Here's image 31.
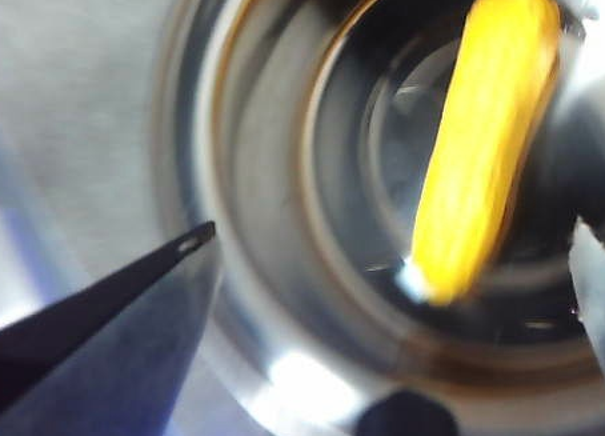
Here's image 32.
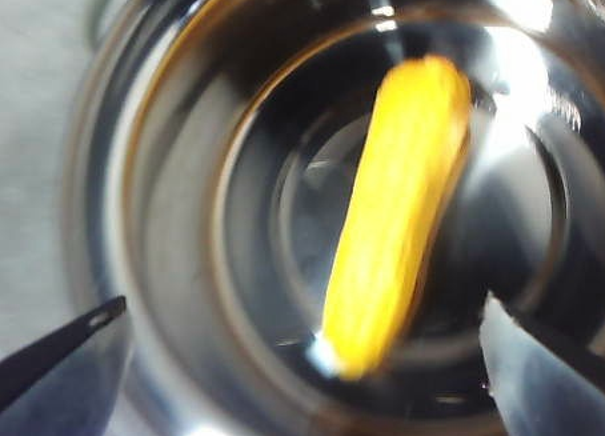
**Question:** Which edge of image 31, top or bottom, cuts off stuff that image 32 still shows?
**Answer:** top

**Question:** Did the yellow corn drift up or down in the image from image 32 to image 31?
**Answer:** up

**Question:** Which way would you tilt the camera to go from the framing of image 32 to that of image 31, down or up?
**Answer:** down

